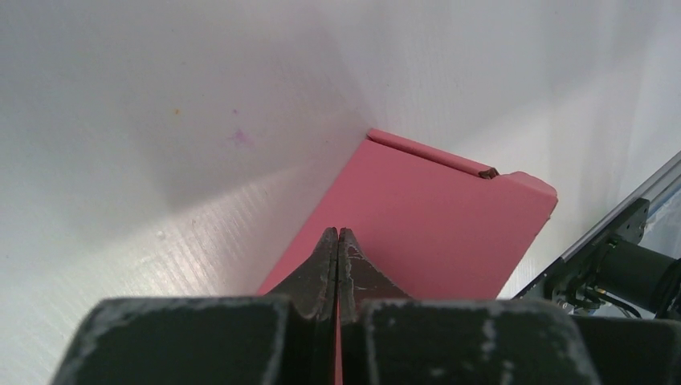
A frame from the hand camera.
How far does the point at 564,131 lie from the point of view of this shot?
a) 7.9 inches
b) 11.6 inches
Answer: b
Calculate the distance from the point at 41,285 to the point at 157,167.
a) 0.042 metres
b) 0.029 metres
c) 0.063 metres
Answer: c
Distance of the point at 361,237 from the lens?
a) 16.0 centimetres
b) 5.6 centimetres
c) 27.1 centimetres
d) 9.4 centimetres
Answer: a
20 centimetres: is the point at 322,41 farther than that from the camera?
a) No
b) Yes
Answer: a
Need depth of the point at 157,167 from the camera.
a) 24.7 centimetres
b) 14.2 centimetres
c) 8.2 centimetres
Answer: b
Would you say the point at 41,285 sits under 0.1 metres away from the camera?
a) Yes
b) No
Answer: b
